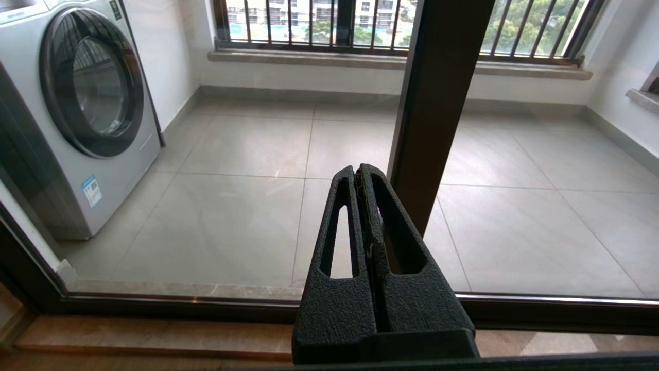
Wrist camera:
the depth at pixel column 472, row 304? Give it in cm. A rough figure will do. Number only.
94
